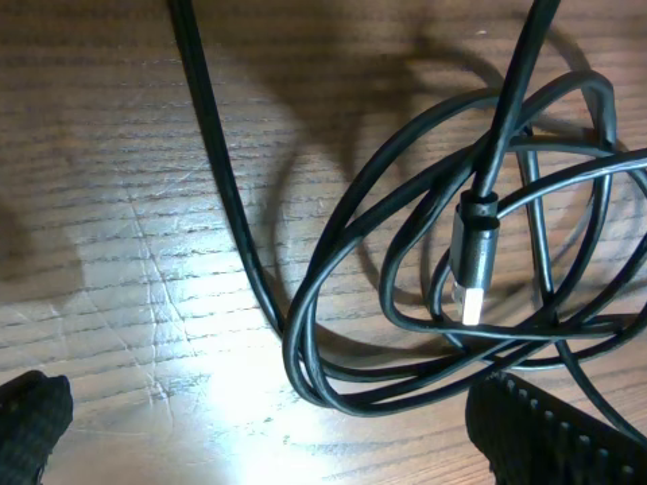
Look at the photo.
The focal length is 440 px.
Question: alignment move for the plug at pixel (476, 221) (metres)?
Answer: 0.047 meters right and 0.034 meters up

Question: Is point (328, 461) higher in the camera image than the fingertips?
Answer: no

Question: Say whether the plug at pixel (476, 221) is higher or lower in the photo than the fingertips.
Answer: higher

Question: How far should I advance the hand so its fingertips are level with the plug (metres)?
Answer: 0.019 meters

